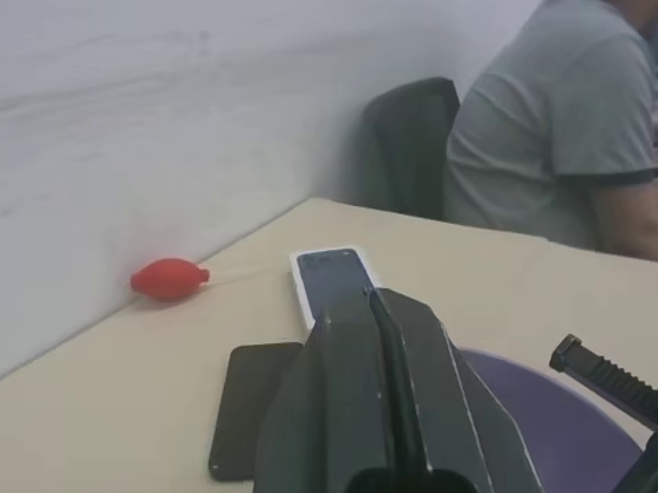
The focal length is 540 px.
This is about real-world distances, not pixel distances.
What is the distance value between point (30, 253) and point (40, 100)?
143 mm

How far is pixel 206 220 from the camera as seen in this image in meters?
0.70

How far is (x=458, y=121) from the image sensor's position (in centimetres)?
96.5

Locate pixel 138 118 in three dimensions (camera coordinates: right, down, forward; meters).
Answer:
(-0.207, -0.138, 0.593)

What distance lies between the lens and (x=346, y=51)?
35.65 inches

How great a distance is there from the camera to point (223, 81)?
690mm

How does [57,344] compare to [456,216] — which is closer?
[57,344]

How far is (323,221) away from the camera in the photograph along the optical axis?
2.591 ft

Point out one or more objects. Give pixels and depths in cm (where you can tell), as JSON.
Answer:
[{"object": "red bulb", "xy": [168, 278], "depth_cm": 60.3}, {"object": "seated person", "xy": [565, 120], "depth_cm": 83.1}, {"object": "dark phone", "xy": [250, 404]}, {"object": "white box", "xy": [334, 283], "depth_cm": 61.1}]

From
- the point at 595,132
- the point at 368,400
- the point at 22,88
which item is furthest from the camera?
the point at 595,132

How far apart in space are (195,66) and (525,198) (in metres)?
0.56

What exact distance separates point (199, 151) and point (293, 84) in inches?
8.27

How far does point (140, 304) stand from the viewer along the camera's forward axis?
60.9 centimetres

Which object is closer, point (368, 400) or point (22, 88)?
point (368, 400)

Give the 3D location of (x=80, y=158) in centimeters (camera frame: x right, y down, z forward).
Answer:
(-24.8, -8.8, 54.4)

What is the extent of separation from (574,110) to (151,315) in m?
0.67

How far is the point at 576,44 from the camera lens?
81.6cm

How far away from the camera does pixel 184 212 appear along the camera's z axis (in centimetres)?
66.5
